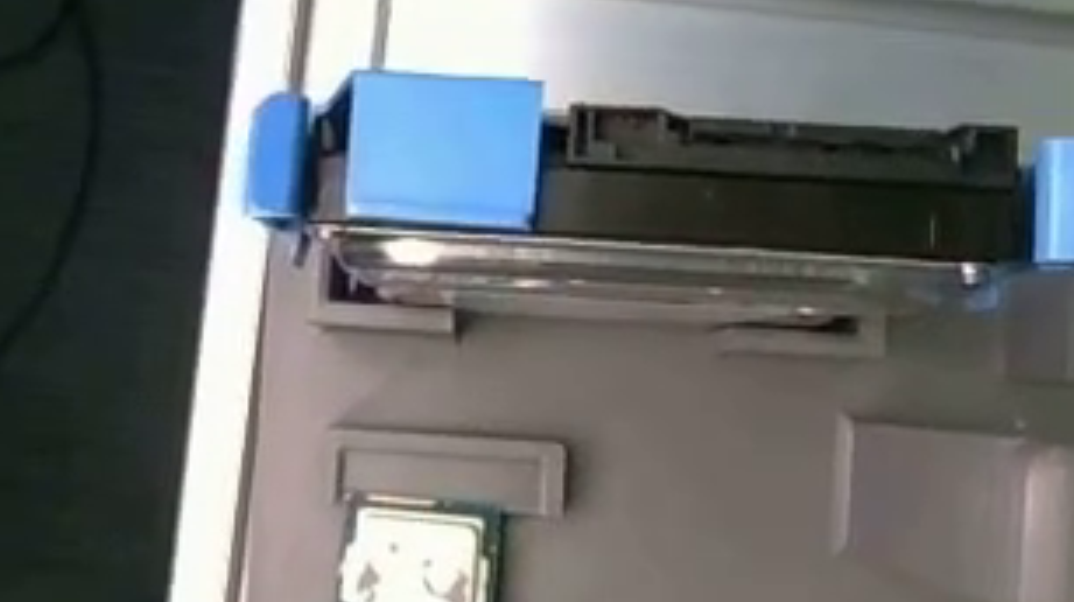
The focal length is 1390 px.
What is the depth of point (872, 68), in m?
0.341
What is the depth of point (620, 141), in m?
0.192
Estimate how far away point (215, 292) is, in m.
0.348
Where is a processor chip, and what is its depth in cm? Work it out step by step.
Position in the image: (421, 558)
Endpoints: (339, 569), (492, 586)
Size in the image = √((492 − 339)² + (586 − 569)²) = 154 px
Physical size ≈ 3.6 cm
Distance from the camera = focal length × physical size ÷ size in the image = 1390 × 3.6 ÷ 154 = 32.5 cm
